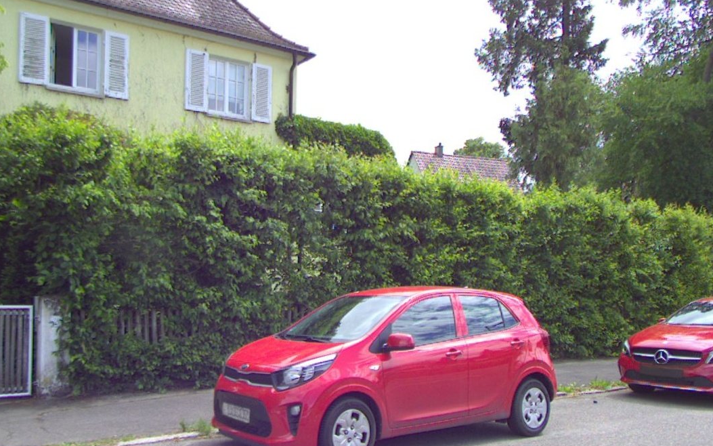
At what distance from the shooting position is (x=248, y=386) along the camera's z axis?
5.47 metres

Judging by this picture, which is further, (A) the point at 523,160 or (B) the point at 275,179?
(A) the point at 523,160

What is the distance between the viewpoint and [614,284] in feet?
47.6

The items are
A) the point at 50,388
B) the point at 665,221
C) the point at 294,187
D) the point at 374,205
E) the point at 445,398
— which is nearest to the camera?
the point at 445,398

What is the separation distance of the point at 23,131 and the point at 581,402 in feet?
25.3

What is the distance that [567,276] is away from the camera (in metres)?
13.7

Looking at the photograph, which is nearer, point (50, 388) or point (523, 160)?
point (50, 388)

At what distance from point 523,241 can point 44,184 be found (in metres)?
8.53

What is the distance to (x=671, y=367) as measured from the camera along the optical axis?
944cm

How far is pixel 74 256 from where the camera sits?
7975 millimetres

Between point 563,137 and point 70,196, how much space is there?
1685cm

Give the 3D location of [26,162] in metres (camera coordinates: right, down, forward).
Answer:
(-3.90, -0.70, 7.52)

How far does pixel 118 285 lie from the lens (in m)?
8.94

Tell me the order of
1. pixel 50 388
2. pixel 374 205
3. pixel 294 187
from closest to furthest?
pixel 50 388
pixel 294 187
pixel 374 205

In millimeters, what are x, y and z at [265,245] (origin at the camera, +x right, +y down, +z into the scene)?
(-1317, 312, 9497)

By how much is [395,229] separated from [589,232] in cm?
534

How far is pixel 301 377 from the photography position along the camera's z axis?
536 cm

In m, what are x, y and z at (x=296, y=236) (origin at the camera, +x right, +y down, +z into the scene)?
(-0.90, 0.19, 9.93)

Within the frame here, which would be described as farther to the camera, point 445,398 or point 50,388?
point 50,388

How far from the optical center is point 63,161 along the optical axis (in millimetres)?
8088

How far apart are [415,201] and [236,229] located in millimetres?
3179

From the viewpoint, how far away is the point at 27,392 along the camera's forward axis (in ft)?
25.4

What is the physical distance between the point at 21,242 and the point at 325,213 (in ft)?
14.6
